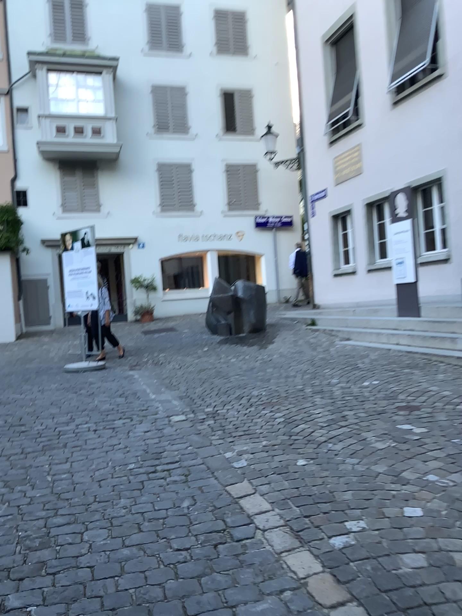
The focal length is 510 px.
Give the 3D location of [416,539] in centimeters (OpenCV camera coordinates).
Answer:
(86, 110, 236)

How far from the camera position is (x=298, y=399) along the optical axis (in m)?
4.91

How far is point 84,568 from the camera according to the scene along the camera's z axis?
7.54ft

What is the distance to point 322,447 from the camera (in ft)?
11.8

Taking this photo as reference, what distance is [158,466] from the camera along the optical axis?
3.48m

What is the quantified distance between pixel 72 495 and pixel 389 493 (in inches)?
73.0

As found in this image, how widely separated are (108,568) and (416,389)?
3.42 meters

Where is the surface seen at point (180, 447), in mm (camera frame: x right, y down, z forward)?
(-372, 1100, 3844)

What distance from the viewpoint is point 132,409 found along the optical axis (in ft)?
16.4

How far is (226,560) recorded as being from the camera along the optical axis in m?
2.31

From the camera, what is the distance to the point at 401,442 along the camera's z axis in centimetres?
354

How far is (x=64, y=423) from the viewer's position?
183 inches

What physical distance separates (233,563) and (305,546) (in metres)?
0.35

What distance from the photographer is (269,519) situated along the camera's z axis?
8.68ft

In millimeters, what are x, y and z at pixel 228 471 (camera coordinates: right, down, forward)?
(-9, 1107, 3324)
